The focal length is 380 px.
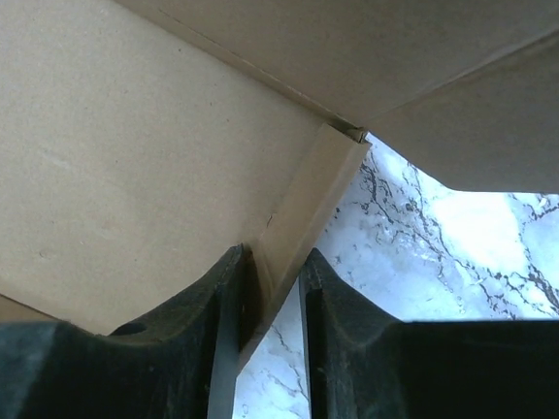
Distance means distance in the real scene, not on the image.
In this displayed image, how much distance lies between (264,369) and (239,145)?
9.8cm

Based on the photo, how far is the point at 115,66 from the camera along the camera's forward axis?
14.2 cm

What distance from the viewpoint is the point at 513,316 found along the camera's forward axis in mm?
149

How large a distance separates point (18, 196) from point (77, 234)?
2.8 centimetres

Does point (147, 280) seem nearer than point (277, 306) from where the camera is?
No

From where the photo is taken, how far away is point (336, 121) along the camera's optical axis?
0.441ft

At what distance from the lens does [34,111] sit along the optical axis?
0.486 feet

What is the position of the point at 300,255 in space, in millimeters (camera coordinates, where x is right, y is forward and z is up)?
(7, 131, -16)

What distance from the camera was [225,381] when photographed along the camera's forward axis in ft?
0.317

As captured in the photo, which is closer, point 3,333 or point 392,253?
point 3,333

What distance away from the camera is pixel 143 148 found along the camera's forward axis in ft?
0.485

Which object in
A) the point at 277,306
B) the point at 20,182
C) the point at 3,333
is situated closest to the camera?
the point at 3,333

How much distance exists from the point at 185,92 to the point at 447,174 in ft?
0.318

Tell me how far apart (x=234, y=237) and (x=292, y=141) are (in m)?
0.044

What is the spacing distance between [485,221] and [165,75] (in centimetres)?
13.1

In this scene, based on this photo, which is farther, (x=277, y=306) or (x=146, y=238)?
(x=146, y=238)

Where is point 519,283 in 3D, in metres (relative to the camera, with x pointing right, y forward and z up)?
(0.094, 0.145, -0.029)

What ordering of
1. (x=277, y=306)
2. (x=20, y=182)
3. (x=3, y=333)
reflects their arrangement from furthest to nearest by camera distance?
(x=20, y=182) → (x=277, y=306) → (x=3, y=333)

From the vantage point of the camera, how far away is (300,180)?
141 millimetres

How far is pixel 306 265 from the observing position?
122 mm

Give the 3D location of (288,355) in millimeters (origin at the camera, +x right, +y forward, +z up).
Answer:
(4, 166, -63)

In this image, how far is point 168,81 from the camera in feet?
0.464

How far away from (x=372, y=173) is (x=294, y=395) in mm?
104
